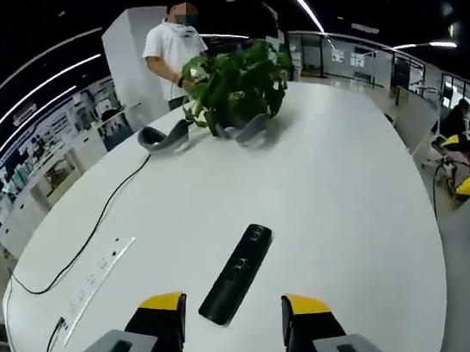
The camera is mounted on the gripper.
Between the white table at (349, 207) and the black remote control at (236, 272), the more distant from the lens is the white table.
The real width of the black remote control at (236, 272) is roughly 4.1 cm.
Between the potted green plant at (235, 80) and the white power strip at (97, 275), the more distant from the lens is the potted green plant.
